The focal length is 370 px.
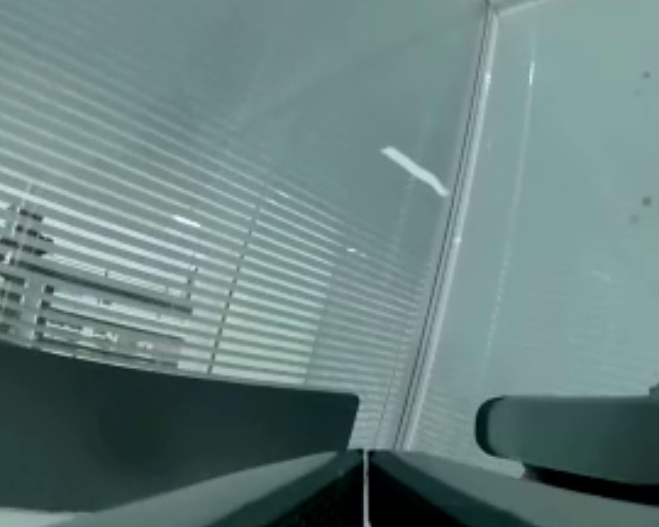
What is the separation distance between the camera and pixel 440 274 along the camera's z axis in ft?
3.075

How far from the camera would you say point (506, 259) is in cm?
83.1

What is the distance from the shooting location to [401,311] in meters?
0.879

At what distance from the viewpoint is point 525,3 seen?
954 mm

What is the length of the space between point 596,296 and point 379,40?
0.742m

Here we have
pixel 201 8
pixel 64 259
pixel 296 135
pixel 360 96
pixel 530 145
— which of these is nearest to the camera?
pixel 64 259

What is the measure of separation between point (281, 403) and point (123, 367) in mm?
282

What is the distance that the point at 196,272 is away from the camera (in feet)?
1.873

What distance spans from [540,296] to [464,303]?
0.198 meters

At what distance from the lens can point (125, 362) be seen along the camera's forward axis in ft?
1.615

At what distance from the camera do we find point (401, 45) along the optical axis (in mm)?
811

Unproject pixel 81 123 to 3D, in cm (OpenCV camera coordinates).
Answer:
(-34.0, -19.1, 44.5)

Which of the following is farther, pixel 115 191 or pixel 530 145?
pixel 530 145

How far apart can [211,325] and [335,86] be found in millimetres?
516

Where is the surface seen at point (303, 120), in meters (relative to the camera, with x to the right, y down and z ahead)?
(-0.051, -0.269, 0.672)

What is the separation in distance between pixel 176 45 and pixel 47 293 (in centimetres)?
40.8

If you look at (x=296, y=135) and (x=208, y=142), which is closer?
(x=208, y=142)

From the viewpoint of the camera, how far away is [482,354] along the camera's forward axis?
32.19 inches

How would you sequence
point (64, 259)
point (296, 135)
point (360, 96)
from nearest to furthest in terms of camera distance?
point (64, 259) < point (296, 135) < point (360, 96)

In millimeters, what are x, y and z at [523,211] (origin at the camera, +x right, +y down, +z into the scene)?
(473, -133, 825)

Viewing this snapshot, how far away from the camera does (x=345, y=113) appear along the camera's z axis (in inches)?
28.67

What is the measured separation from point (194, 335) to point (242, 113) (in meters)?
0.375

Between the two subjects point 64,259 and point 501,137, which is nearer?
point 64,259
